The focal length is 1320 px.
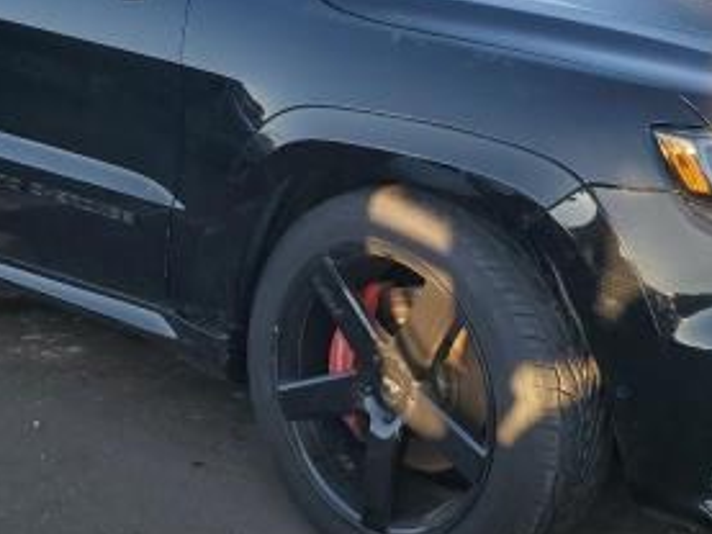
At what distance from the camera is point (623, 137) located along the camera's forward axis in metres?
2.63

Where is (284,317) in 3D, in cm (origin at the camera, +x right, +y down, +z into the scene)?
(-17, 12, 311)

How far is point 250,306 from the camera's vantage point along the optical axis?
10.6 feet

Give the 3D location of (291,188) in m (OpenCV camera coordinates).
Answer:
(-0.15, -0.18, 3.08)

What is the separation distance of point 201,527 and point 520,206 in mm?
1173

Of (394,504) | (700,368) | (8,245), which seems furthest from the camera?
(8,245)

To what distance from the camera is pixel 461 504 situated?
2.91m

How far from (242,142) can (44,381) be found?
1338mm

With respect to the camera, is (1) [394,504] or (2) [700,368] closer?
(2) [700,368]

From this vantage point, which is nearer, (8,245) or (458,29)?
(458,29)

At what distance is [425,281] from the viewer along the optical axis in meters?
2.93

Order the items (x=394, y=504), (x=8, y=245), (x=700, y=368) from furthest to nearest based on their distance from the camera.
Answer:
(x=8, y=245) > (x=394, y=504) > (x=700, y=368)

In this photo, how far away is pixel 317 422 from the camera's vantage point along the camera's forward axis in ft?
10.5

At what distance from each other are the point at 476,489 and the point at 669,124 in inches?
34.4

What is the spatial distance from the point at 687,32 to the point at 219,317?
4.26 feet

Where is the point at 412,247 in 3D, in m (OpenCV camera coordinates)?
(0.12, -0.04, 2.86)

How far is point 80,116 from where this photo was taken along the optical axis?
3.36 meters

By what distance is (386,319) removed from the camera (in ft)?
10.1

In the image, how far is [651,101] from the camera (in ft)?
8.62

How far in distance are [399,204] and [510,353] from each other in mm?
413

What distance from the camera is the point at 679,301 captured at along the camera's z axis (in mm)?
2602

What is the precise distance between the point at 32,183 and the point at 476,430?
4.57 ft

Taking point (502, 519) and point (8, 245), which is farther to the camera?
point (8, 245)
